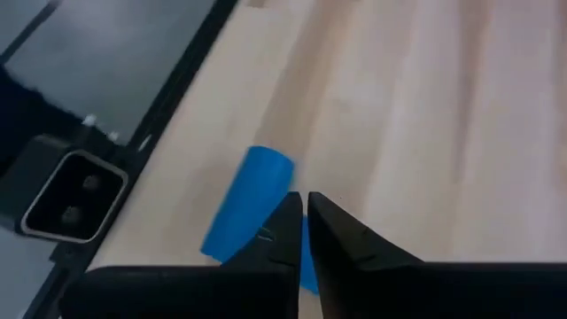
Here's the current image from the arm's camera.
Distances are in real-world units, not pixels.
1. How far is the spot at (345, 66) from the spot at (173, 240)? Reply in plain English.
Somewhere around 0.160 metres.
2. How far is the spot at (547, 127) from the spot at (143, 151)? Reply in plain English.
Somewhere around 0.252 metres.
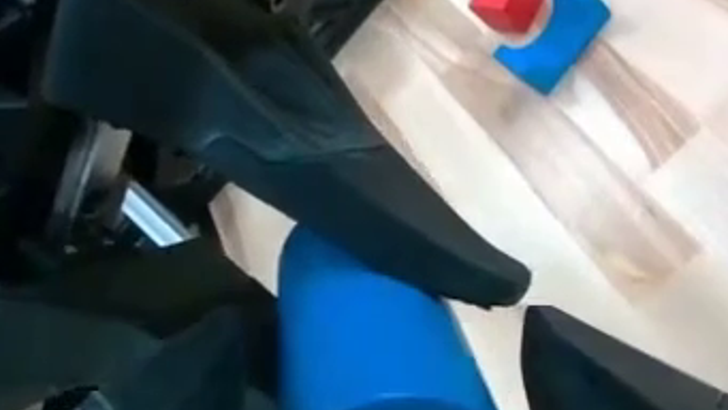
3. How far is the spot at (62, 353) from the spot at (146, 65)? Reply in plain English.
Somewhere around 0.054 metres.
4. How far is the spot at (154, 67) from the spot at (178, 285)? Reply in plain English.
Somewhere around 0.049 metres.
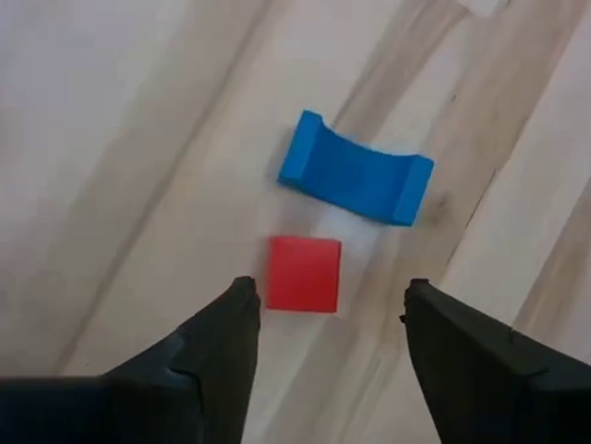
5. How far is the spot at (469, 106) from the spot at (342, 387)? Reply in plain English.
Somewhere around 0.155 metres.
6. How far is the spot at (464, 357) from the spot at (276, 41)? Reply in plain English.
Somewhere around 0.168 metres.
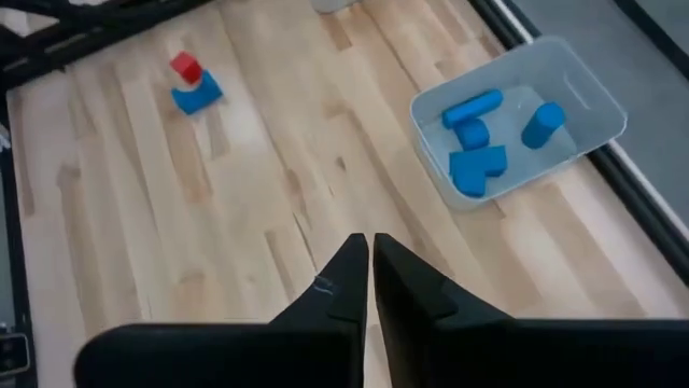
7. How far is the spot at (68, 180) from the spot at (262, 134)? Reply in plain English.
Somewhere around 0.294 metres.
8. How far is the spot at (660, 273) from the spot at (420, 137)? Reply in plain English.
Somewhere around 0.302 metres.
